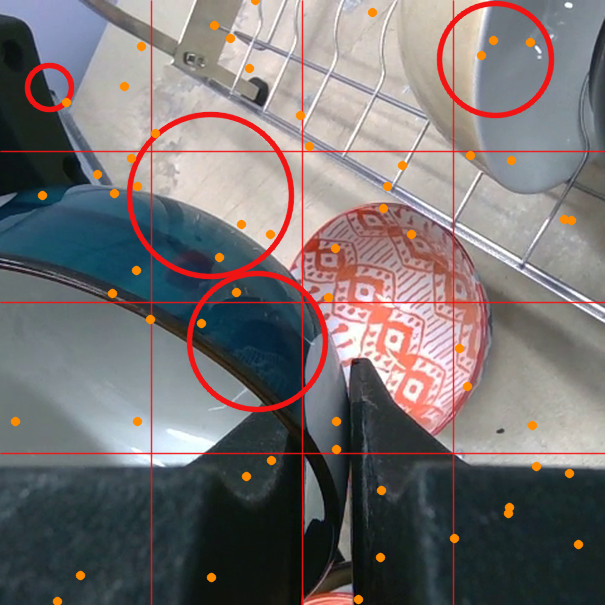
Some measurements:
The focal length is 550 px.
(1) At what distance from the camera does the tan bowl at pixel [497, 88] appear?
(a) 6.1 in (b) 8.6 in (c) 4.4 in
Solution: (a)
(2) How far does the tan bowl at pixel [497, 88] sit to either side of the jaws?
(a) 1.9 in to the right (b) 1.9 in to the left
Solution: (a)
